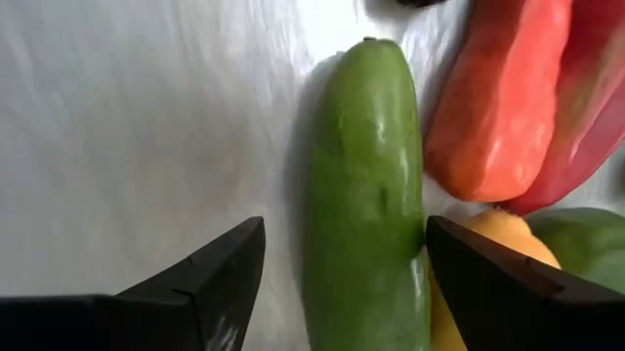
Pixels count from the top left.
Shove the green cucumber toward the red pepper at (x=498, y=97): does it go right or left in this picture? right
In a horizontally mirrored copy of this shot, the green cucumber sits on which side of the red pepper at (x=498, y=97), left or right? right
